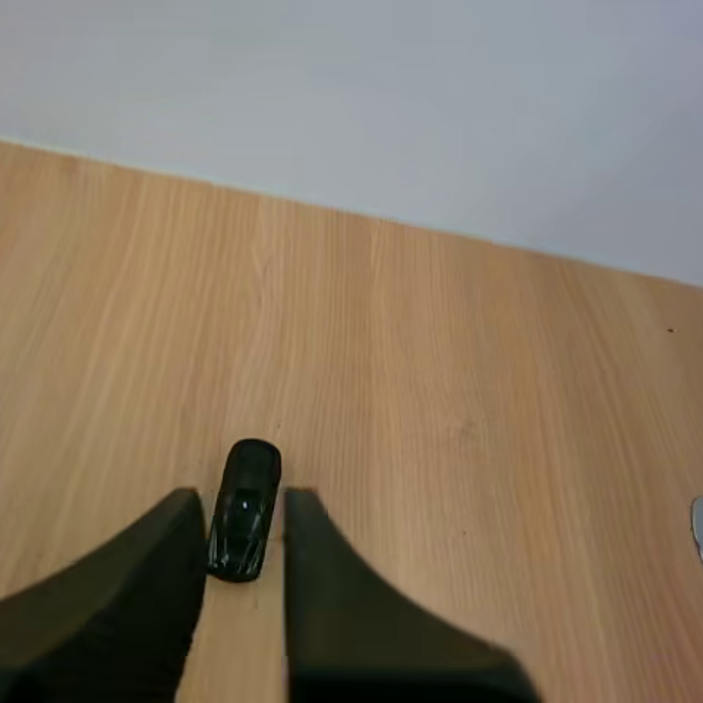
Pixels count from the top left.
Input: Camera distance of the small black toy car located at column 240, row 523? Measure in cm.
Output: Somewhere near 25.8 centimeters.
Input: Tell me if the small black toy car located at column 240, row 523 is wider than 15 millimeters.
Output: Yes
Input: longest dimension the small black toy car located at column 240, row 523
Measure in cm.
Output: 6.6 centimeters, roughly.
